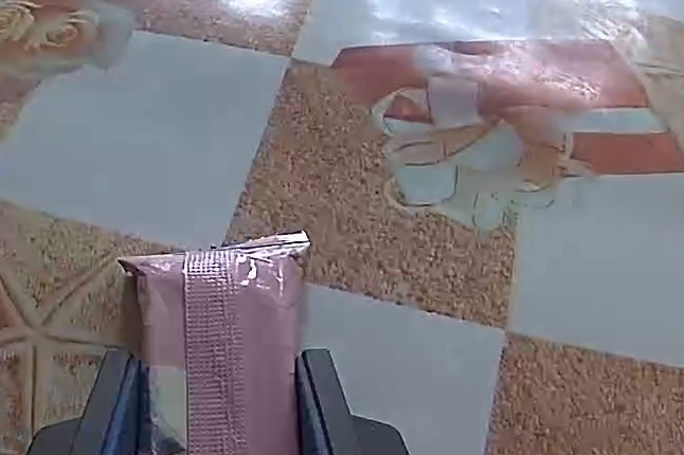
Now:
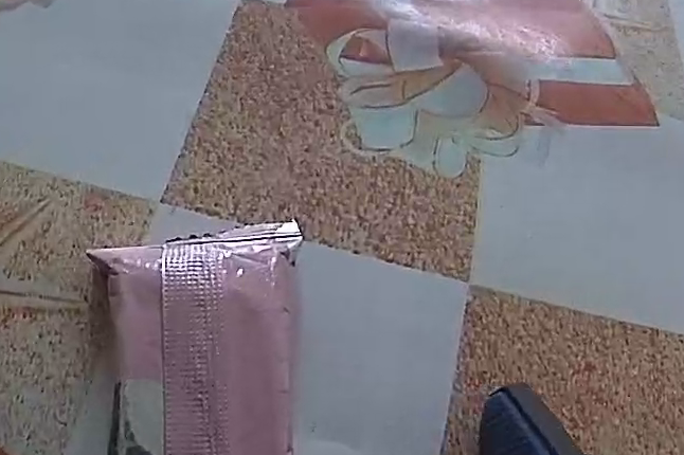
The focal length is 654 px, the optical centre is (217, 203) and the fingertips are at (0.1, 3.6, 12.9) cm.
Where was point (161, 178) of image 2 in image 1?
[218, 235]
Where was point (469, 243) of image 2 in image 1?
[506, 293]
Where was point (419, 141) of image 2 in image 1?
[460, 196]
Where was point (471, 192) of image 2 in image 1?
[509, 243]
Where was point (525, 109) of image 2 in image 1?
[561, 162]
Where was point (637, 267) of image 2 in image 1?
[667, 311]
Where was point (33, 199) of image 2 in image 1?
[97, 255]
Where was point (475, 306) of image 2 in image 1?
[511, 352]
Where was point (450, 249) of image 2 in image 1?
[488, 298]
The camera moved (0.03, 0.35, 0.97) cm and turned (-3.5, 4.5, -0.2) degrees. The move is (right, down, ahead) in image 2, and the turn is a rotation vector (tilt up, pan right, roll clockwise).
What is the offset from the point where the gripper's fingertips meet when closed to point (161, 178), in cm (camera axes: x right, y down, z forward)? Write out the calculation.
In image 1: (218, 235)
Lens distortion: too large to triangulate
Depth by eye ≈ 13.7 cm
Right of the camera = (x − centre x) × depth / focal length = (161 − 217) × 13.7 / 654 = -1.2 cm
Down from the camera = (y − centre y) × depth / focal length = (178 − 203) × 13.7 / 654 = -0.5 cm
From the fingertips = (right, down, depth) − fingertips = (-1.2, -0.5, 13.7) − (0.1, 3.6, 12.9) = (-1.3, -4.1, 0.8) cm
Would closing now pinch that exact spot? no
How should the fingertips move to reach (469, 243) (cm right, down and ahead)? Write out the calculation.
In image 1: (506, 293)
Lens distortion: too large to triangulate
Depth by eye ≈ 13.0 cm
Right of the camera ≈ 5.3 cm
Down from the camera ≈ 0.8 cm
From the fingertips = (right, down, depth) − fingertips = (5.3, 0.8, 13.0) − (0.1, 3.6, 12.9) = (5.2, -2.8, 0.1) cm
Would closing now pinch that exact spot? no
